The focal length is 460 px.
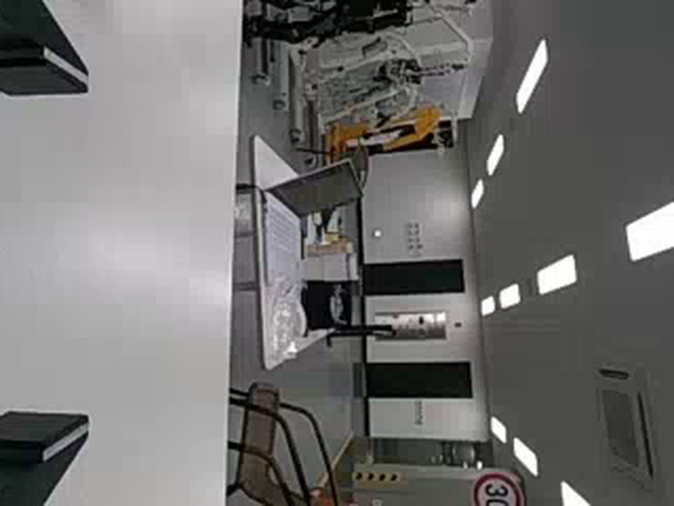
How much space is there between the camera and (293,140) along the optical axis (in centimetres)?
460.9

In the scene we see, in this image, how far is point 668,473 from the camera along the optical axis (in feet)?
10.623

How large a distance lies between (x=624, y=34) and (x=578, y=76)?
89.2 centimetres

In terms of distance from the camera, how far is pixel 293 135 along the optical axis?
4.594 meters

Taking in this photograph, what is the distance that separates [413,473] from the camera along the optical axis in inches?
298.29

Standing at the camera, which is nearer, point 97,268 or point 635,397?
point 97,268

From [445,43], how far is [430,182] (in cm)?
385.1

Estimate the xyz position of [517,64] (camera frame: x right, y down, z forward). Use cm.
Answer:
(245.8, -259.0, 640.5)

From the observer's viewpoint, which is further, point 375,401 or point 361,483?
point 375,401

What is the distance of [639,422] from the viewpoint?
357.1cm

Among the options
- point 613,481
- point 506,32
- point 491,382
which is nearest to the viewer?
point 613,481

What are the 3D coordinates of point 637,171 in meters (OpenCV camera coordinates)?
(2.166, -0.589, 3.438)

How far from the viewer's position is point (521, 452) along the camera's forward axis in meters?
7.061

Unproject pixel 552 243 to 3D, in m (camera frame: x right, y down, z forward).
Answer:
(2.440, -0.108, 5.349)

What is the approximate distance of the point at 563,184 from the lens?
4908 mm

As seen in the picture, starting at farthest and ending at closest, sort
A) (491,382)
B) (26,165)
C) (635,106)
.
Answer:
(491,382), (635,106), (26,165)

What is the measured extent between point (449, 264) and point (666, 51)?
692.1cm

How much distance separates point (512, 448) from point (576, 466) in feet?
10.050

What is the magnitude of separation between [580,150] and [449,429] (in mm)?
6935

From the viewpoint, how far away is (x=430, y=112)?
6.329 metres

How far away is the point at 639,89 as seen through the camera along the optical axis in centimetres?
335.6

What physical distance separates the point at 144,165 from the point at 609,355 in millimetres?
4476

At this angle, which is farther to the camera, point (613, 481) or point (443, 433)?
point (443, 433)
